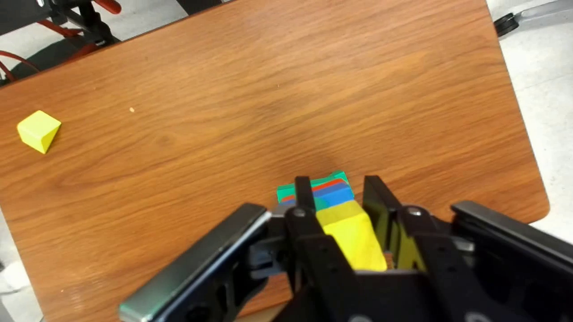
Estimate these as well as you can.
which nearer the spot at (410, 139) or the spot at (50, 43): the spot at (410, 139)
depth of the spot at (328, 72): 36.2 cm
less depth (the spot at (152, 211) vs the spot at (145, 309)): the spot at (145, 309)
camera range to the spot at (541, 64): 107.3 cm
